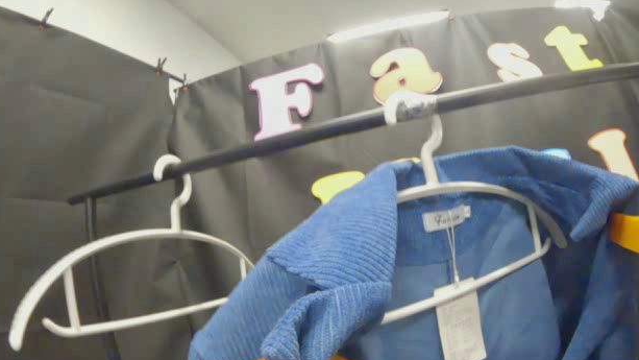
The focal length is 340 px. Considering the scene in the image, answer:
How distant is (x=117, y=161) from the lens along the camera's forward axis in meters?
0.964

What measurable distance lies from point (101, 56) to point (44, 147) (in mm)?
525

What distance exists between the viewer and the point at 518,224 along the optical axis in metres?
0.282

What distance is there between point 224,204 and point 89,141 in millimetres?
519

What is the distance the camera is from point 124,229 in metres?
0.903

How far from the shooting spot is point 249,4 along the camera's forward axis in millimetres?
2253

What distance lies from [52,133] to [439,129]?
1.022 m

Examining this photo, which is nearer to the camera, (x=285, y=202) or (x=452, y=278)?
(x=452, y=278)

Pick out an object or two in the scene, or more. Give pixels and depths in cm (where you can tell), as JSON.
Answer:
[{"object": "blue ribbed jacket", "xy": [508, 341]}, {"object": "empty white hanger", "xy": [112, 287]}, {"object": "paper tag", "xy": [459, 328], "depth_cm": 24.1}, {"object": "black rail", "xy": [560, 81], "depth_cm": 24.9}]

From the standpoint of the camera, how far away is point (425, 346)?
0.231 m

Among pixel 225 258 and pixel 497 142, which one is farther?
pixel 225 258

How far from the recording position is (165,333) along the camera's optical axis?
866 millimetres

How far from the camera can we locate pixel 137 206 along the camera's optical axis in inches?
38.51

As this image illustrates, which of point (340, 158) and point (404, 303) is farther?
point (340, 158)

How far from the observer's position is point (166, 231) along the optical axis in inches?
12.91

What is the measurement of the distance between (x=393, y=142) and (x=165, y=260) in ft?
2.793

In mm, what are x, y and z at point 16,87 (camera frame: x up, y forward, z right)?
(316, 643, -889)

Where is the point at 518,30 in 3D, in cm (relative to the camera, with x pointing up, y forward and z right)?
(62.8, 98.1, 77.2)
